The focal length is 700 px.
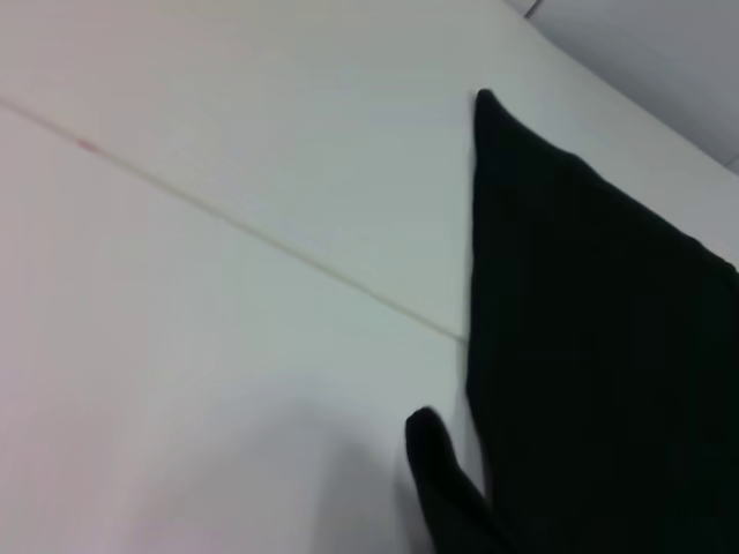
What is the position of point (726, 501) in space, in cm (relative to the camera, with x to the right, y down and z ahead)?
(20.6, 12.5, 40.1)

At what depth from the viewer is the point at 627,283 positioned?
0.513 metres

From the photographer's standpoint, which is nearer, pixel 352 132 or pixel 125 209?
pixel 125 209

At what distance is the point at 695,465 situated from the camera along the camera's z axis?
1.333 ft

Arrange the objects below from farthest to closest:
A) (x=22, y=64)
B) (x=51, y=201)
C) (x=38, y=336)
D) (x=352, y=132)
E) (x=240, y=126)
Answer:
1. (x=352, y=132)
2. (x=240, y=126)
3. (x=22, y=64)
4. (x=51, y=201)
5. (x=38, y=336)

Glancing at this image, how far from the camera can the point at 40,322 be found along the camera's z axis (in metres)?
0.239

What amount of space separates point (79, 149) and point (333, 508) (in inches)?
7.15

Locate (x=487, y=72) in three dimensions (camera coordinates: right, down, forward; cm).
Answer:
(11.7, -19.4, 65.6)

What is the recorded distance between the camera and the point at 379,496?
0.272m

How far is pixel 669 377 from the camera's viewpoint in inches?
17.94

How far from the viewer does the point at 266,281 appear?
0.313 metres

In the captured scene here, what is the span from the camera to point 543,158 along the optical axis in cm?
57.0

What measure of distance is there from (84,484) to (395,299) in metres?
0.183

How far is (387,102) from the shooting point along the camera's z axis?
498 mm

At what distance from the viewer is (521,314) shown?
1.337 ft

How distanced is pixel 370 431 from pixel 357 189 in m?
0.160

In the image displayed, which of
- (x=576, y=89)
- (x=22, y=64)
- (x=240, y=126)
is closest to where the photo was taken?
(x=22, y=64)

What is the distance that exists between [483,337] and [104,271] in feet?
0.647

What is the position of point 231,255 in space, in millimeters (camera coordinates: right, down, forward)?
(-58, -11, 311)

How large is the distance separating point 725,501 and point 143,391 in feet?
1.090

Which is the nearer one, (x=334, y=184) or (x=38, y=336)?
(x=38, y=336)

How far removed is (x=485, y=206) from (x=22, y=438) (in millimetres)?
332
